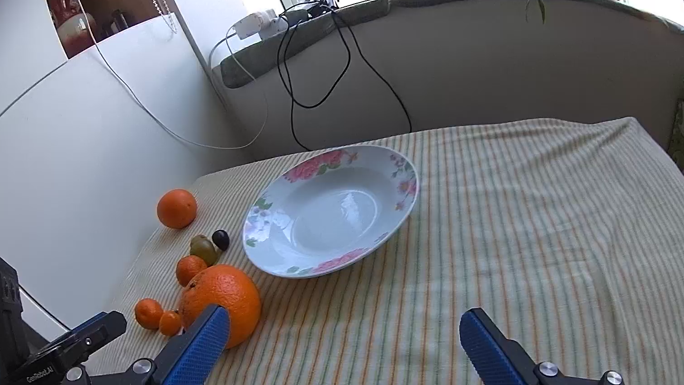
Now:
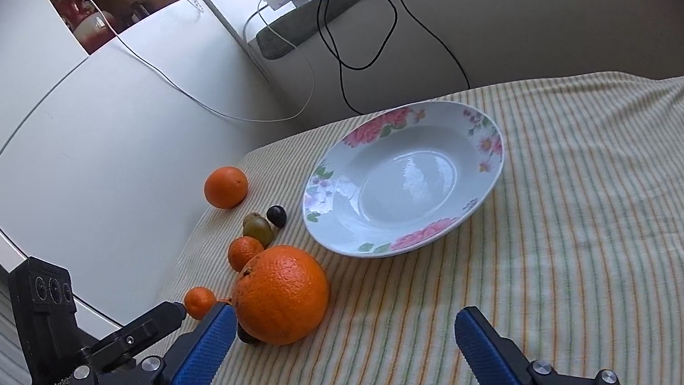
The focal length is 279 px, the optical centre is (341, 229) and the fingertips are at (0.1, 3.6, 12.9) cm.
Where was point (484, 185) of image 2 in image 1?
[395, 221]
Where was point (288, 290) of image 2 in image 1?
[226, 301]
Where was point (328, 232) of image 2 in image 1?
[263, 256]
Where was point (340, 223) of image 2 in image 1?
[274, 249]
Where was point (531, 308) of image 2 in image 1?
[431, 324]
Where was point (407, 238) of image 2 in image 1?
[327, 263]
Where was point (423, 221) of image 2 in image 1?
[343, 250]
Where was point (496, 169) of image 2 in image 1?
[407, 208]
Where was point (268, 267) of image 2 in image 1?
[211, 281]
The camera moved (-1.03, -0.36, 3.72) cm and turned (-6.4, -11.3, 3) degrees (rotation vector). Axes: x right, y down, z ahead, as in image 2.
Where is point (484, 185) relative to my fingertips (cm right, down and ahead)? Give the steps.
Same point in image 1: (395, 221)
Lens distortion: too large to triangulate
Depth by eye ≈ 16.2 cm
Right of the camera ≈ 9.2 cm
Down from the camera ≈ -2.9 cm
Offset = (right, down, depth) − fingertips = (9.2, -2.9, 16.2) − (0.1, 3.6, 12.9) = (9.1, -6.5, 3.3) cm
Would closing now pinch that exact spot? no
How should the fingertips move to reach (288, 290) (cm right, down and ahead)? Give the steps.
Same point in image 1: (226, 301)
Lens distortion: too large to triangulate
Depth by eye ≈ 17.0 cm
Right of the camera = (x − centre x) × depth / focal length = (288 − 341) × 17.0 / 279 = -3.2 cm
Down from the camera = (y − centre y) × depth / focal length = (290 − 229) × 17.0 / 279 = 3.7 cm
Offset = (right, down, depth) − fingertips = (-3.2, 3.7, 17.0) − (0.1, 3.6, 12.9) = (-3.3, 0.1, 4.1) cm
Would closing now pinch that exact spot? no
